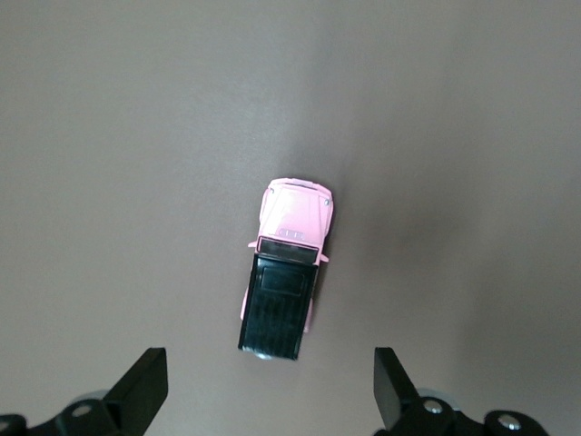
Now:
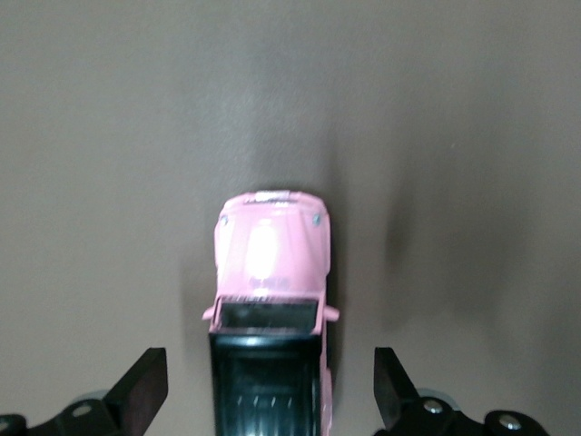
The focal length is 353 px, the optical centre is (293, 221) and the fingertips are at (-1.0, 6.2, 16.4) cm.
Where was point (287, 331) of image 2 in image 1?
[299, 259]
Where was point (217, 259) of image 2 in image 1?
[262, 214]
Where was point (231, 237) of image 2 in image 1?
[275, 202]
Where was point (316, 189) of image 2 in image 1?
[328, 184]
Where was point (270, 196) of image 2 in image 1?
[301, 182]
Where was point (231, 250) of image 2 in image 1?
[272, 209]
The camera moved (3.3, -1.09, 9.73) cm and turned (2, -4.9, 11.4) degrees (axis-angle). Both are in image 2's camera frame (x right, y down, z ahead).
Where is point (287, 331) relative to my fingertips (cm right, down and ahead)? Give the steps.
Match in image 1: (299, 259)
Lens distortion: small
Without the rotation = (299, 259) rotated by (-2, 4.9, -11.4) degrees = (338, 267)
Disparity in y = 267 − 331 = -64 px
Pixels from centre = 267 − 221 = 46 px
Depth = (focal length × move down − pixels from centre × move ahead) / disparity = (353 × (-1.09) − 46 × 9.73) / (-64) = (-384.77 − 447.58) / (-64) = -832.35 / (-64) = 13.0 cm
Right of the camera = (x − centre x) × depth / focal length = (287 − 293) × 13.0 / 353 = -0.2 cm
Down from the camera = (y − centre y) × depth / focal length = (331 − 221) × 13.0 / 353 = 4.1 cm
From the fingertips = (right, down, depth) − fingertips = (-0.2, 4.1, 13.0) − (-1.0, 6.2, 16.4) = (0.8, -2.1, -3.4) cm
If I closed now, would that point be between the fingertips? no
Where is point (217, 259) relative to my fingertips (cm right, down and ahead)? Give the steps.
Match in image 1: (262, 214)
Lens distortion: small
Without the rotation = (262, 214) rotated by (-2, 4.9, -11.4) degrees = (293, 230)
Disparity in x = 293 − 217 = 76 px
Pixels from centre = 293 − 293 = 0 px
Depth = (focal length × move right − pixels from centre × move ahead) / disparity = (353 × 3.3 − 0 × 9.73) / 76 = (1164.9 − 0) / 76 = 1164.9 / 76 = 15.3 cm
Right of the camera = (x − centre x) × depth / focal length = (217 − 293) × 15.3 / 353 = -3.3 cm
Down from the camera = (y − centre y) × depth / focal length = (259 − 221) × 15.3 / 353 = 1.6 cm
From the fingertips = (right, down, depth) − fingertips = (-3.3, 1.6, 15.3) − (-1.0, 6.2, 16.4) = (-2.3, -4.6, -1.1) cm
If I closed now, would that point be between the fingertips? no
